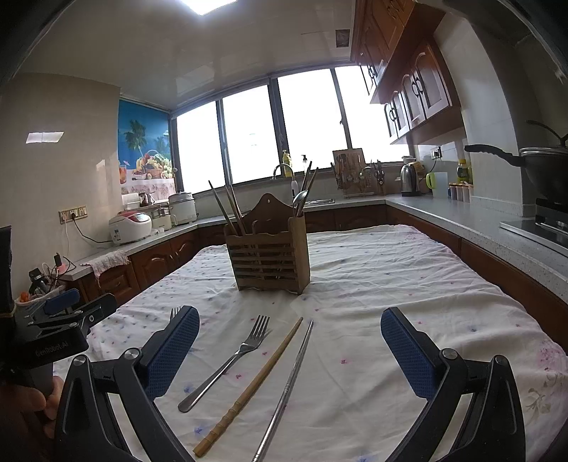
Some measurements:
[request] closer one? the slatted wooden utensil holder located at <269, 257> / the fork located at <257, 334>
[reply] The fork
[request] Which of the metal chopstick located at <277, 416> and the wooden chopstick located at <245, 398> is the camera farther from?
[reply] The wooden chopstick
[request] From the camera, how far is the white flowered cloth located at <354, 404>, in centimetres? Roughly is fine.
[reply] 15 centimetres
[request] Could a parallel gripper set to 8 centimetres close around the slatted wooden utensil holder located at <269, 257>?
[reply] No
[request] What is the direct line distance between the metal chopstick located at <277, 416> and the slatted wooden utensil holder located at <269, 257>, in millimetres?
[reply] 277 millimetres
